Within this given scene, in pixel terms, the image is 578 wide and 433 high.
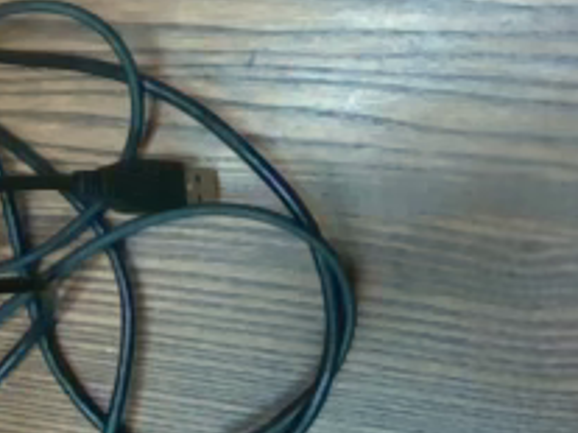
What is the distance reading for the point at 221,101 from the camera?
0.284m

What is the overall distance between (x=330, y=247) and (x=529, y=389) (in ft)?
0.225

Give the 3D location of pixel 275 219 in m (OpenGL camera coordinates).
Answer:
(-0.005, -0.001, -0.281)

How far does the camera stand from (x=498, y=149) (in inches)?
10.73

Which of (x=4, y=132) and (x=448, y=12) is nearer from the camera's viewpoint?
(x=448, y=12)

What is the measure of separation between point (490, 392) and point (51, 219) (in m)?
0.146

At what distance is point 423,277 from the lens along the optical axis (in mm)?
281

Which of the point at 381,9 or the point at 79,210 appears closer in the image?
the point at 381,9

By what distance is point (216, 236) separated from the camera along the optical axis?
0.949ft

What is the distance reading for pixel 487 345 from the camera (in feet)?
0.921

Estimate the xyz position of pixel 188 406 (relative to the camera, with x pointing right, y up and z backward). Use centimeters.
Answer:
(-3.3, -6.2, -29.8)

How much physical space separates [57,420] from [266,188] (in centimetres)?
11.0

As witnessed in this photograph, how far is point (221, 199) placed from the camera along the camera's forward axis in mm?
288

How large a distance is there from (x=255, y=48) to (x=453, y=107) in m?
0.060

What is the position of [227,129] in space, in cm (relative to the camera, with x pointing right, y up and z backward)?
(-2.0, 2.7, -28.2)

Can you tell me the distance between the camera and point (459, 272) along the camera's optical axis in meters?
0.279

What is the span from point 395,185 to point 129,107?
84 mm

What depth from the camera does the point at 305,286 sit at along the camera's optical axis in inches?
11.29

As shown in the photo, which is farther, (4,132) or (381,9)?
(4,132)

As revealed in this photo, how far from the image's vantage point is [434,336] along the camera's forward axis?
0.927 ft

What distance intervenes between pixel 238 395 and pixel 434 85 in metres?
0.113
